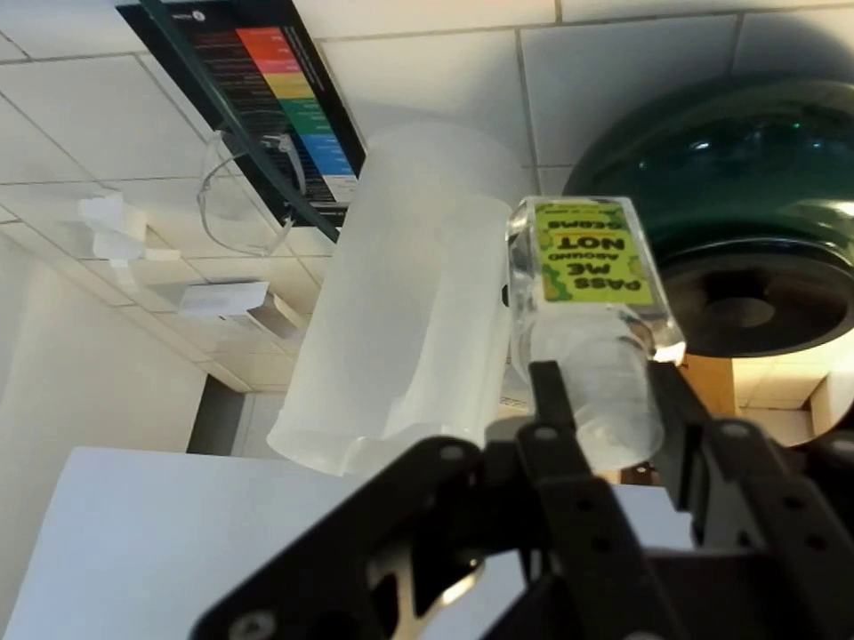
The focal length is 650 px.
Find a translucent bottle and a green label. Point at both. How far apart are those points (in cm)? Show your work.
Translucent bottle: pixel (592, 321), depth ~ 17.4 cm
Green label: pixel (588, 252), depth ~ 19.6 cm
Offset in the image plane ~ 2.1 cm
Depth offset = 19.6 - 17.4 = 2.2 cm
Straight-line distance = sqrt(offset in the image plane**2 + depth offset**2) = sqrt(2.1**2 + 2.2**2) = 3.0 cm
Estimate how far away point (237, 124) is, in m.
0.402
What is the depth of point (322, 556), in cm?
9.3
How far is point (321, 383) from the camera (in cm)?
32.1
